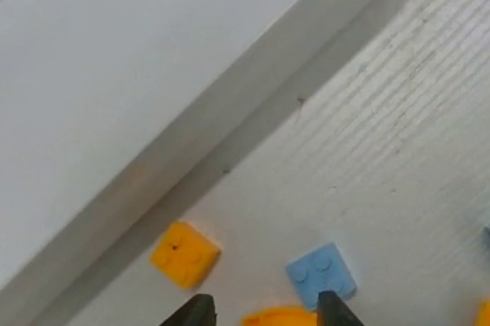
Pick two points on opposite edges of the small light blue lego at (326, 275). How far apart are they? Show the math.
Real size ≈ 1.7 cm
Endpoints: (298, 291), (345, 266)
Apparent size = √((345 - 298)² + (291 - 266)²) = 53 px
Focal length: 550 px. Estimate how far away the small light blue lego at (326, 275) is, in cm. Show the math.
Distance = focal length × real size / apparent size = 550 × 1.7 / 53 = 17.6 cm
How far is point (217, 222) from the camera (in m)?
0.18
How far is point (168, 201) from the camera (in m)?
0.19
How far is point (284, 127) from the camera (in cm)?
17.7
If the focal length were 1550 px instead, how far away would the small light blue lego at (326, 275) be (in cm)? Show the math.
Distance = focal length × real size / apparent size = 1550 × 1.7 / 53 = 49.7 cm
